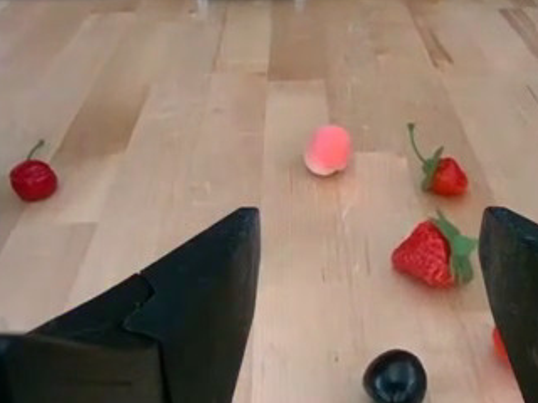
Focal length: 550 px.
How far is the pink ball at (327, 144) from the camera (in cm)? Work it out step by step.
Physical size ~ 3.0 cm
Edges: (327, 126), (327, 175)
Apparent size = 175 - 126 = 49 px
Distance = focal length * physical size / apparent size = 550 * 3.0 / 49 = 33.7 cm
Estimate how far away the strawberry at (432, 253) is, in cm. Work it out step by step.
Physical size ~ 3.6 cm
Edges: (410, 234), (465, 281)
Apparent size = sqrt((465 - 410)**2 + (281 - 234)**2) = 72 px
Distance = focal length * physical size / apparent size = 550 * 3.6 / 72 = 27.5 cm
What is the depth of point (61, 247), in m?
0.296
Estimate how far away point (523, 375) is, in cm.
8.8
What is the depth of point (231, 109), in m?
0.411
